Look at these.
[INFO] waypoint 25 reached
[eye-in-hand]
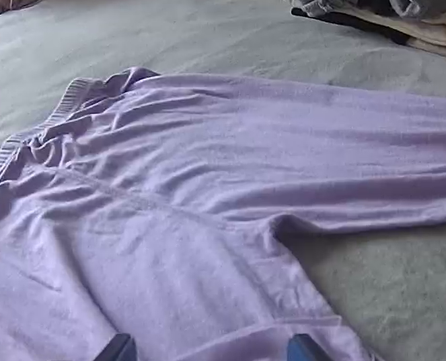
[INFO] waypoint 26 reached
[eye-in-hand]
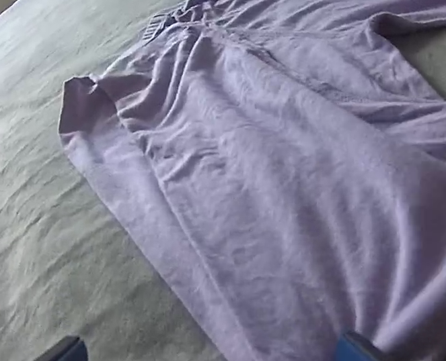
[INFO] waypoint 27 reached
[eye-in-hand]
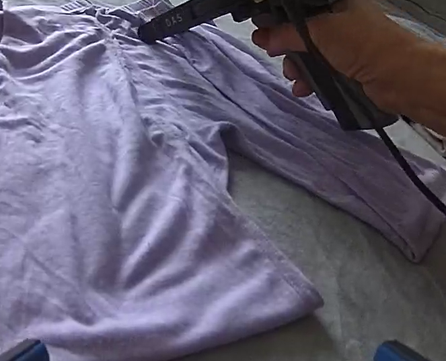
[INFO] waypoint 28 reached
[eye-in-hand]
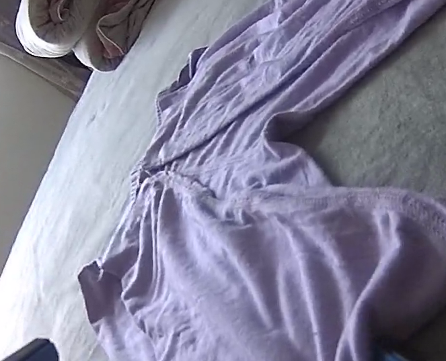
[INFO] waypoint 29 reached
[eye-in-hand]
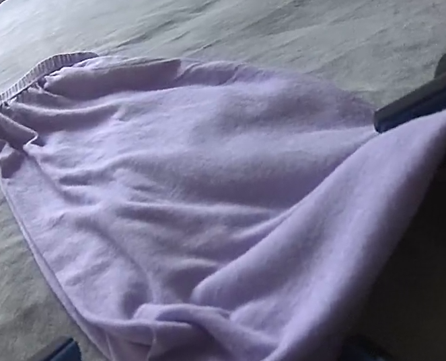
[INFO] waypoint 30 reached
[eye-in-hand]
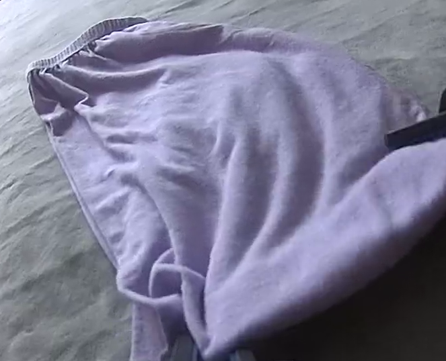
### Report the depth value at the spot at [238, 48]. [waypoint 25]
~45.2 centimetres

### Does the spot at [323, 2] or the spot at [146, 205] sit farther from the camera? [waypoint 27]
The spot at [323, 2]

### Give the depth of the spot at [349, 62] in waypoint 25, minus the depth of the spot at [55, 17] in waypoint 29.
-35.6 centimetres

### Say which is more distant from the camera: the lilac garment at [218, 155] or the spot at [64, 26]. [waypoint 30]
The spot at [64, 26]

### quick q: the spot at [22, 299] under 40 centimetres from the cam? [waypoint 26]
Yes

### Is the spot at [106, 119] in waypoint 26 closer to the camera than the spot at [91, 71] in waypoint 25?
Yes

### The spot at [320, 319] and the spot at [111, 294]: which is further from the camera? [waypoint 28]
The spot at [111, 294]

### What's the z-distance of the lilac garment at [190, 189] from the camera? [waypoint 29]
~21.9 centimetres

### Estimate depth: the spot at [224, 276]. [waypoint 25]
~22.3 centimetres

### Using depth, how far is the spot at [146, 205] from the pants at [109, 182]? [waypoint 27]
~2.3 centimetres

